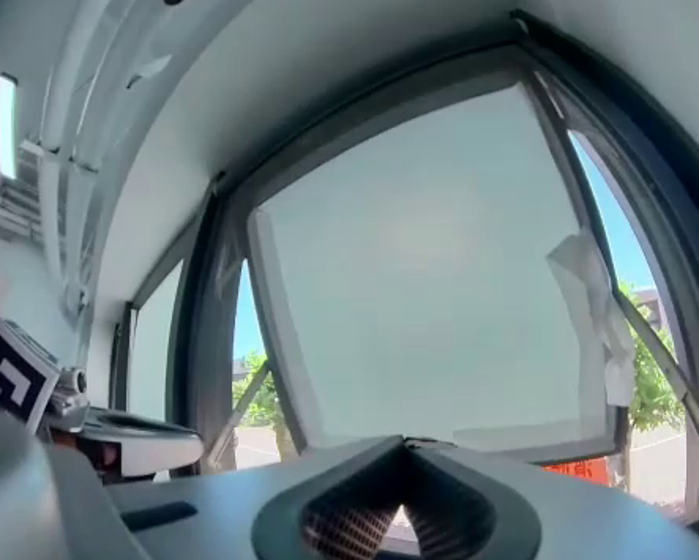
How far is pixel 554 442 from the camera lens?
27.9 centimetres

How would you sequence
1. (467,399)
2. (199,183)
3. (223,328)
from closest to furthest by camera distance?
(467,399) → (223,328) → (199,183)

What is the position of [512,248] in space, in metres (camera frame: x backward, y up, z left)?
(-0.365, 0.066, -0.285)

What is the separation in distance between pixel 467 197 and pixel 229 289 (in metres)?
0.616

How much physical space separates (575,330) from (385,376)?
39.1 cm

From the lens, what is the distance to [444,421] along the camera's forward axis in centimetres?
41.0

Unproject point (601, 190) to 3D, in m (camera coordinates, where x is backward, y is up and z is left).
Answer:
(-0.246, 0.168, -0.389)

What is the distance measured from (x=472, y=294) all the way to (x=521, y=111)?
1.296ft

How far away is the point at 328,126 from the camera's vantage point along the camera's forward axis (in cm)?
47.5

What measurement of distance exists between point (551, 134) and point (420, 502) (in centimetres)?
54.5

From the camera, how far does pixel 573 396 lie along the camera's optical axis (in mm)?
275

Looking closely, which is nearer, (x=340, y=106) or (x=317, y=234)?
(x=340, y=106)

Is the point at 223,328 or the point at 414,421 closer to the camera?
the point at 414,421

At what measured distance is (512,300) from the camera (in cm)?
35.9

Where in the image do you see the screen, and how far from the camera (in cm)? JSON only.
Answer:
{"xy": [418, 314], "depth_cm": 45.6}

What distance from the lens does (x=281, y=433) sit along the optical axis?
614 mm

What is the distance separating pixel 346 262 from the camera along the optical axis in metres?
0.555

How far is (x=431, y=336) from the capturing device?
0.439m
